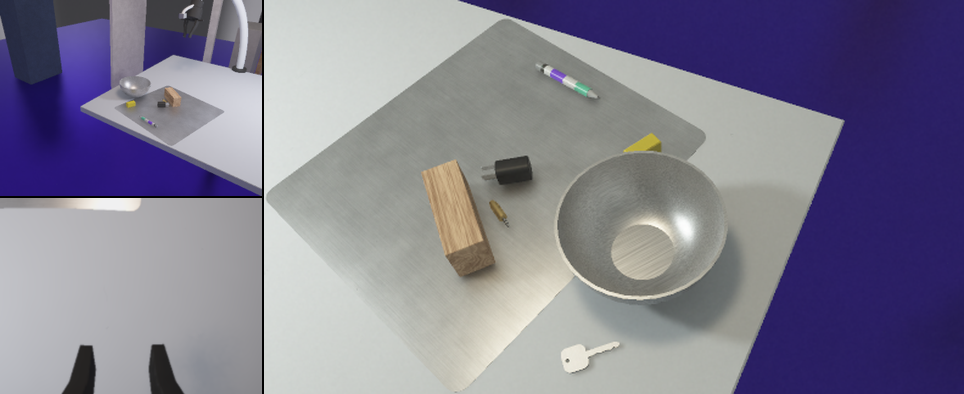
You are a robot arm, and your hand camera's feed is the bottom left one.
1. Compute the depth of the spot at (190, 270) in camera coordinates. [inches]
13.8 in
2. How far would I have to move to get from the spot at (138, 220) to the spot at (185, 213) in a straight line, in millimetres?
77 mm
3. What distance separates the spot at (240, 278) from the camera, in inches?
13.7 in
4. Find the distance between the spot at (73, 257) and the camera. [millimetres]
357 mm
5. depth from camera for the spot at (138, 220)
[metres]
0.342 m
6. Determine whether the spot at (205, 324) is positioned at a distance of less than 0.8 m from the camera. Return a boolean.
true
